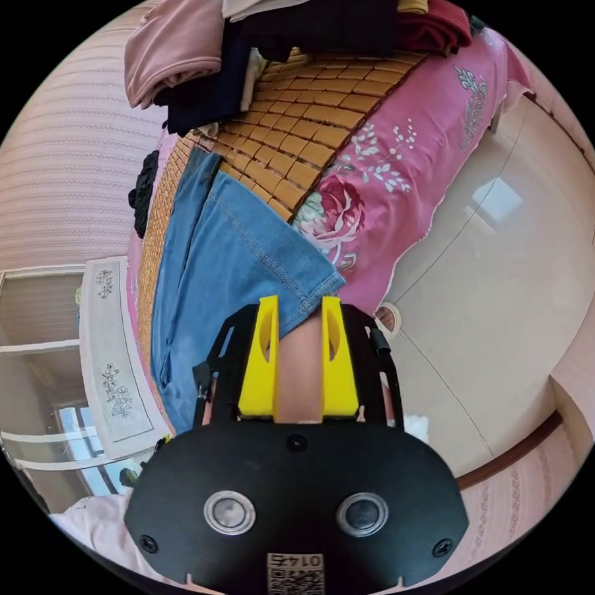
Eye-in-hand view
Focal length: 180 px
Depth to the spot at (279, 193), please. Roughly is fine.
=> 17 cm.
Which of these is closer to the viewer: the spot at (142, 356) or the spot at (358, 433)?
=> The spot at (358, 433).
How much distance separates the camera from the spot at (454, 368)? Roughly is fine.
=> 43 cm.
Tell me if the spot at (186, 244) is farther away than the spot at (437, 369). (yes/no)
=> No.
